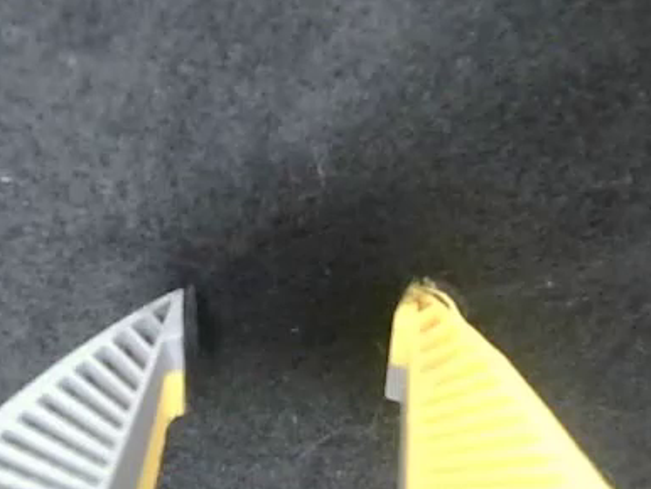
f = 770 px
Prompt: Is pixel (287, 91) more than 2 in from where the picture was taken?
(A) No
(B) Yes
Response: B

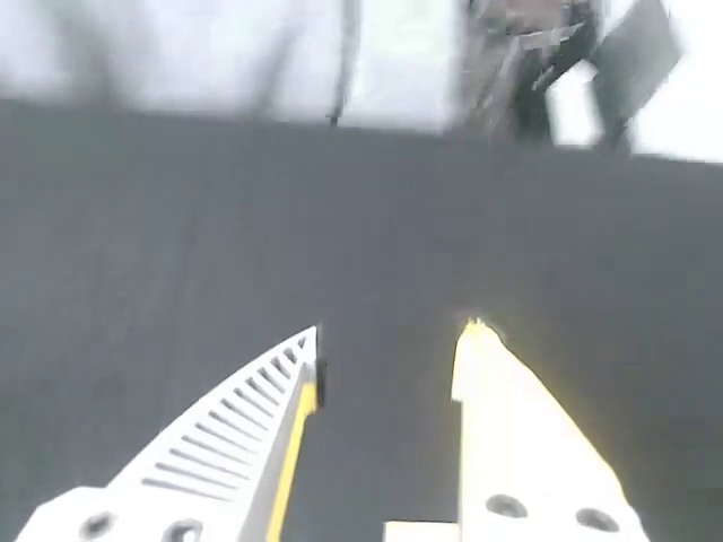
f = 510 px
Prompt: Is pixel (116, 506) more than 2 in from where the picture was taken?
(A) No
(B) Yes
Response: B

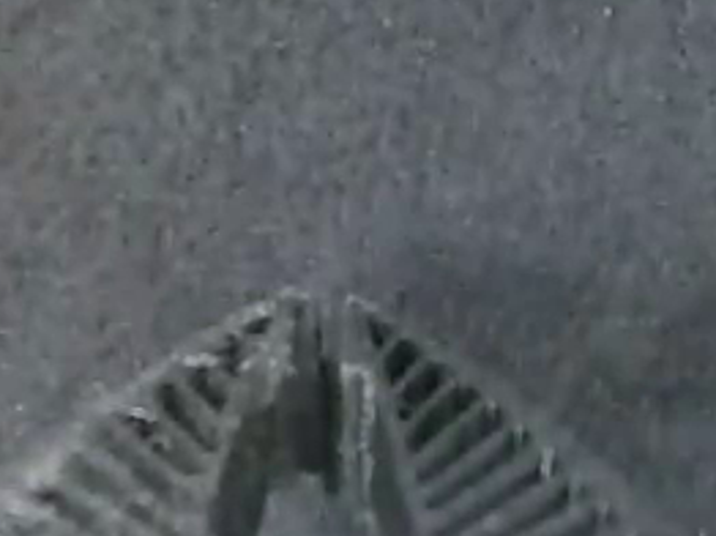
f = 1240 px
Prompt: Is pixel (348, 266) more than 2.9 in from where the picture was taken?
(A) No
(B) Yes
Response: B

